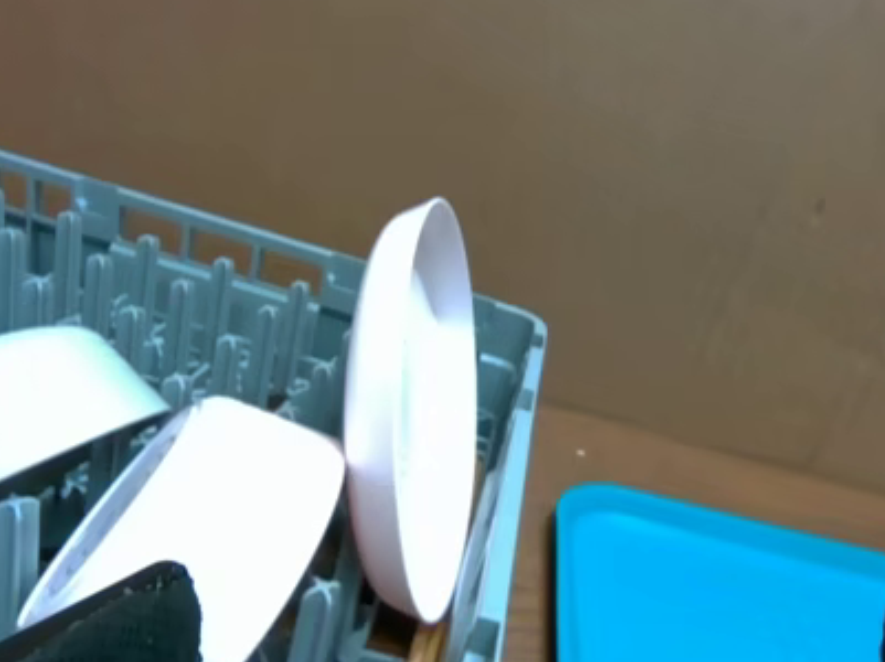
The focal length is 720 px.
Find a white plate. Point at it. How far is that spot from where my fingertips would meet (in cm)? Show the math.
Where the fingertips would meet: pixel (538, 604), depth ~ 9.5 cm
White plate: pixel (407, 557), depth ~ 25.2 cm
Forward = object depth - fingertip depth = 25.2 - 9.5 = 15.7 cm
Right of the fingertips ~ -4.8 cm
Down from the fingertips ~ 3.9 cm
Distance = sqrt(forward**2 + right**2 + down**2) = sqrt(15.7**2 + (-4.8)**2 + 3.9**2) = 16.9 cm
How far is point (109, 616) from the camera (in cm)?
7.7
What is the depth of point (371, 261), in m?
0.259
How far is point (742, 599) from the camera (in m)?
0.456
